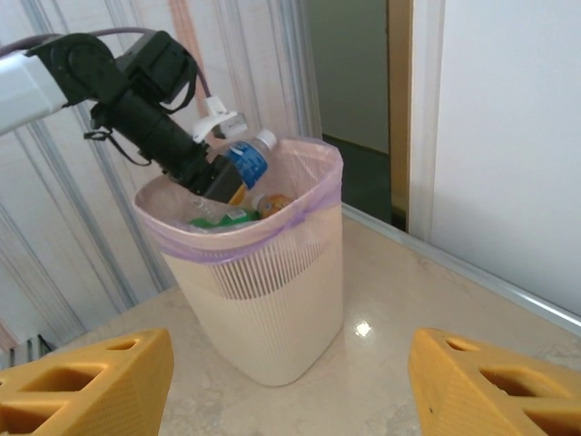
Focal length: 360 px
> Along the tool's pointing axis, how far past the tip is the Pocari Sweat bottle seen at <247, 162>, in centimeters? A rough figure will do. Leave out the unit.
42
> How far is the Pocari Sweat bottle seen at <247, 162> laterally from where the fingertips are, in centimeters? A rough figure will do.
6 left
